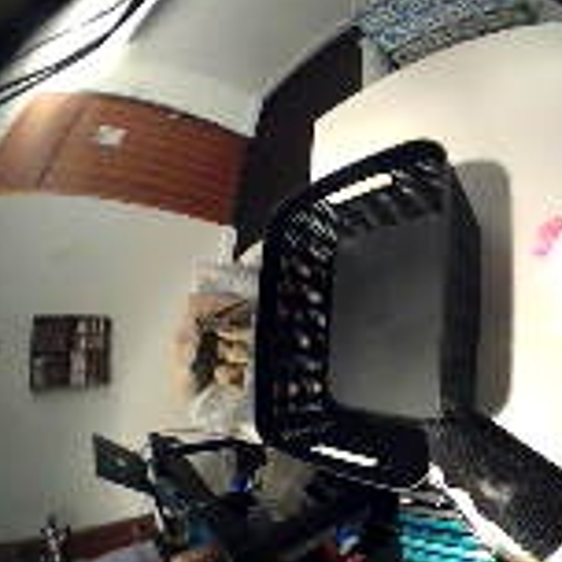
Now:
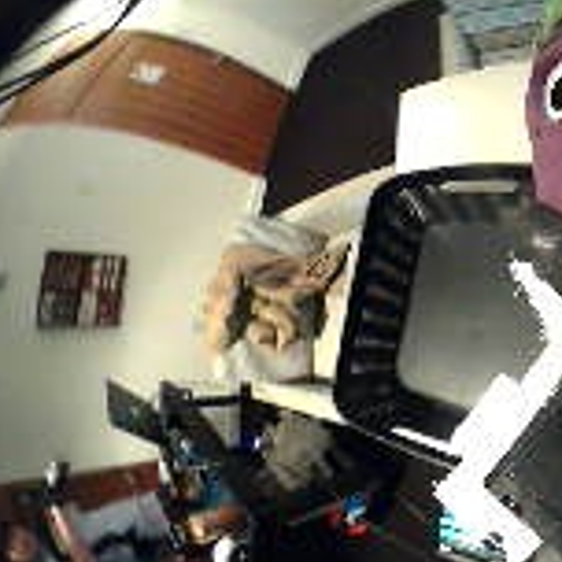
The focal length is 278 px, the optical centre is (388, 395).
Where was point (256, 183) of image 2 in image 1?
[226, 235]
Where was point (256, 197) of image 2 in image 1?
[227, 249]
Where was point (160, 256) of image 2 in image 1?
[142, 315]
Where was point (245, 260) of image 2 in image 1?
[207, 307]
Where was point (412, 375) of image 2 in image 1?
[342, 392]
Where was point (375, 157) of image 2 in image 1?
hidden
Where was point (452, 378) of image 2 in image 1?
[381, 388]
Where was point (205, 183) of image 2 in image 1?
[176, 237]
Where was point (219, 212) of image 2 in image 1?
[194, 264]
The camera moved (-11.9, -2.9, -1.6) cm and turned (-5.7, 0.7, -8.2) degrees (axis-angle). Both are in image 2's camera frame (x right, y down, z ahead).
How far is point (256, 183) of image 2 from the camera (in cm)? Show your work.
In image 1: (226, 235)
Lens distortion: too large to triangulate
Depth by eye ≈ 207.1 cm
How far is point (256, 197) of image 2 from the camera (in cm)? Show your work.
In image 1: (227, 249)
Lens distortion: too large to triangulate
Depth by eye ≈ 213.0 cm
